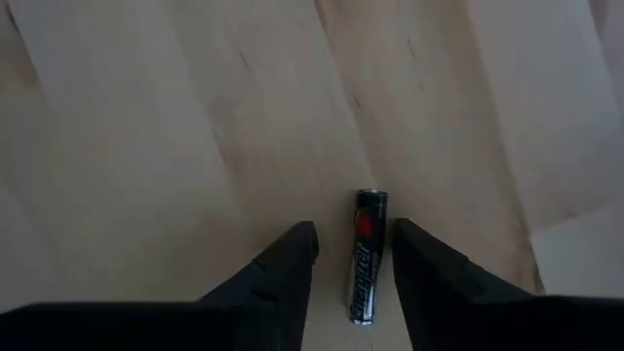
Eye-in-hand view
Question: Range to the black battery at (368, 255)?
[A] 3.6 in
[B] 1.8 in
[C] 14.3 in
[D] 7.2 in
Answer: [A] 3.6 in

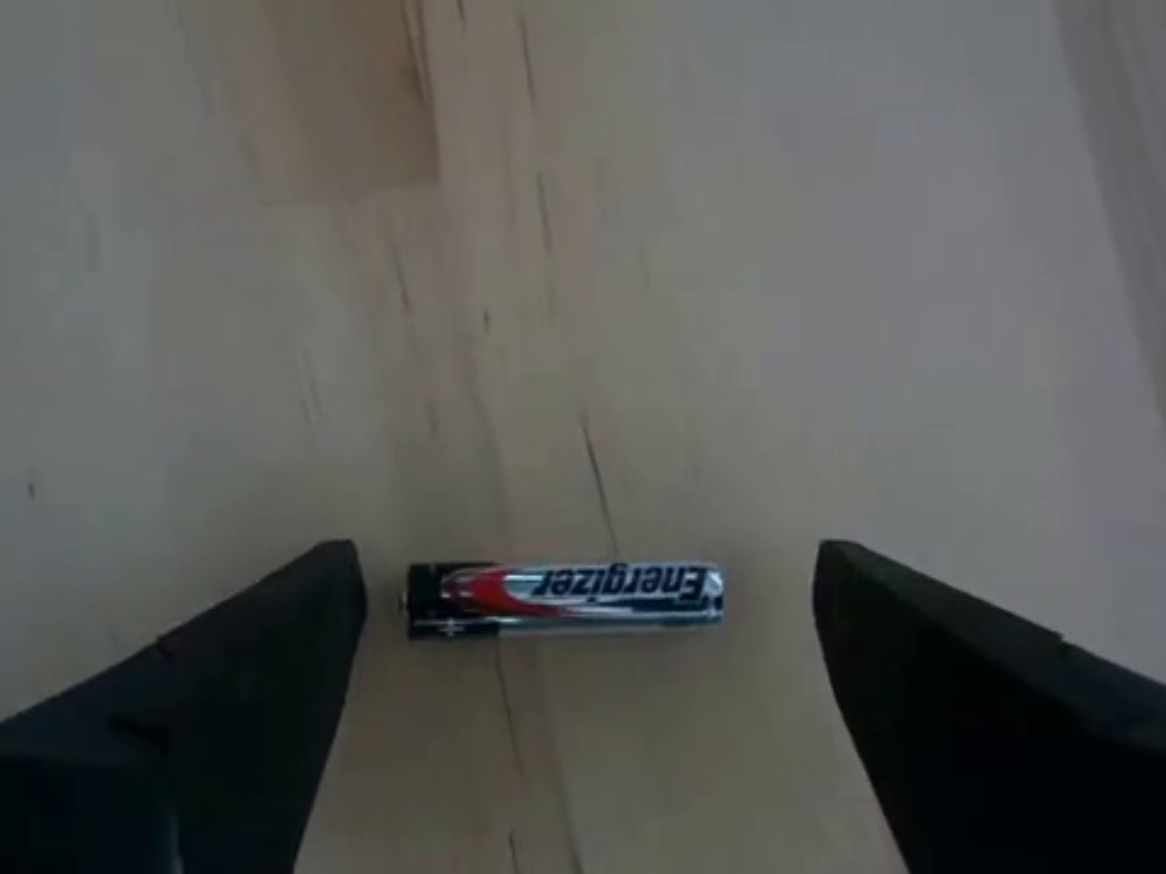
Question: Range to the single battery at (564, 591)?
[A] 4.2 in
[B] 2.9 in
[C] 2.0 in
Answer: [A] 4.2 in

